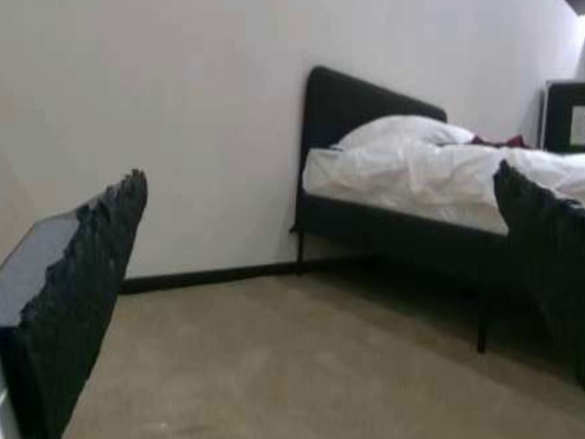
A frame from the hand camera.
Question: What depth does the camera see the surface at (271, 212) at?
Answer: 213 cm

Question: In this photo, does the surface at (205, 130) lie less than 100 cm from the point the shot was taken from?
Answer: nope

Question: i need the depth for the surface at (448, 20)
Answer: 307 cm

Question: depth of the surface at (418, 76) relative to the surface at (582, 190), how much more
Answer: 154 cm

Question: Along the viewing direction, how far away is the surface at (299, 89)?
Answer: 218 cm

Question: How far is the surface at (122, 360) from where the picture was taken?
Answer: 118 cm

